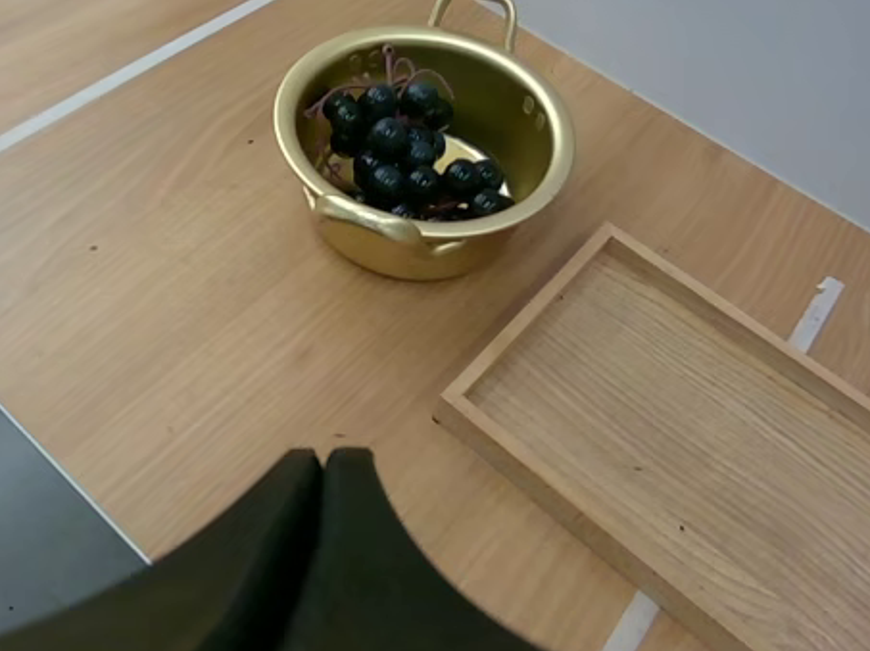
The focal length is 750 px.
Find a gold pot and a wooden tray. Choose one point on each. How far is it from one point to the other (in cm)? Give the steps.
Gold pot: at (511, 118), depth ≈ 46.0 cm
Wooden tray: at (840, 555), depth ≈ 35.8 cm
Offset in the image plane ≈ 27.5 cm
Depth offset = 46.0 - 35.8 = 10.2 cm
Distance = sqrt(offset in the image plane^2 + depth offset^2) = sqrt(27.5^2 + 10.2^2) = 29.3 cm
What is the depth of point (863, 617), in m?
0.342
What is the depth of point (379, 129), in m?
0.413
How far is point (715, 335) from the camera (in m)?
0.426
